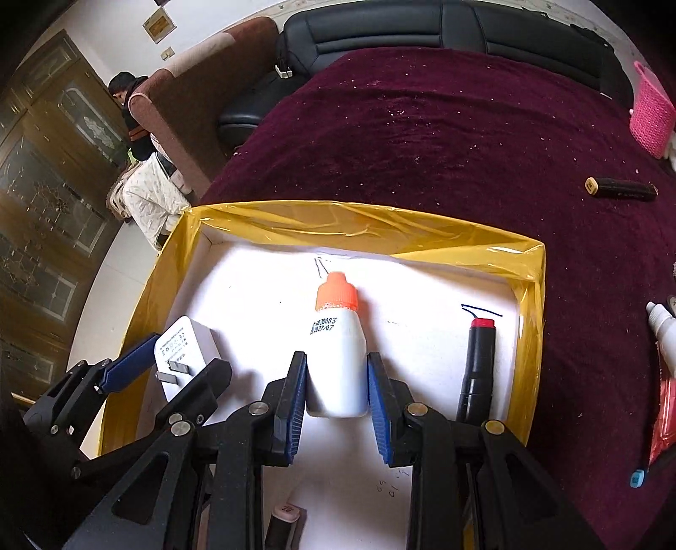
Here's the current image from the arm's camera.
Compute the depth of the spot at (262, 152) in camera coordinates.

The spot at (262, 152) sits about 23.2 cm away.

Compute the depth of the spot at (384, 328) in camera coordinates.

The spot at (384, 328) sits about 13.0 cm away.

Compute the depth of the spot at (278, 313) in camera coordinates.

The spot at (278, 313) sits about 15.1 cm away.

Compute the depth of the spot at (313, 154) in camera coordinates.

The spot at (313, 154) sits about 20.8 cm away.

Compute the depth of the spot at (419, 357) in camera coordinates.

The spot at (419, 357) sits about 12.0 cm away.

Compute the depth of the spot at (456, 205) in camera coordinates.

The spot at (456, 205) sits about 15.2 cm away.

